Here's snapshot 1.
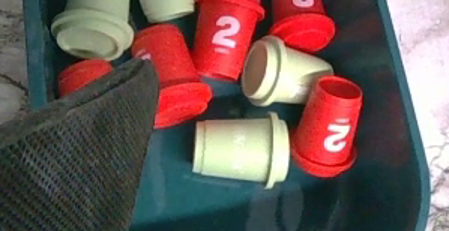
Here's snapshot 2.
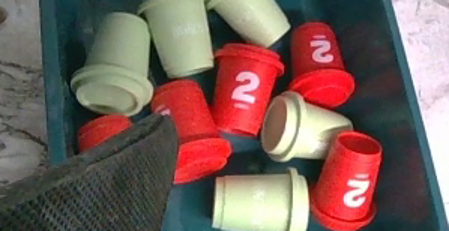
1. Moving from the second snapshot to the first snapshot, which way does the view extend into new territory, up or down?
down
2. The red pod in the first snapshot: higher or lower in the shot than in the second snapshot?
higher
